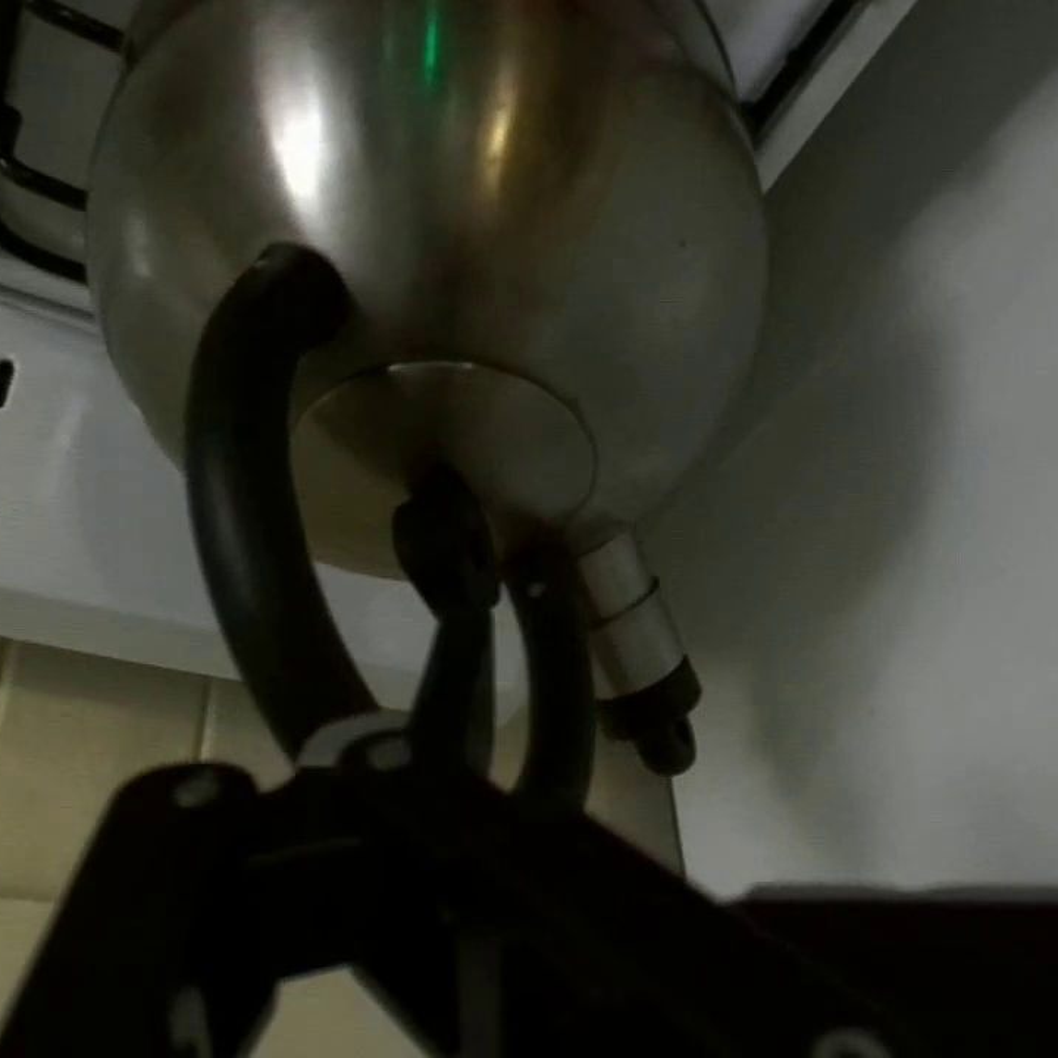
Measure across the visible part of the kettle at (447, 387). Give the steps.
Real size ≈ 16.2 cm
Endpoints: (127, 387), (738, 387)
Size in pixels = 738 - 127 = 611 px
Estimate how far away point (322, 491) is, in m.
0.267
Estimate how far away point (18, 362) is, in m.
0.391
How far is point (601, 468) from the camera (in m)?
0.276
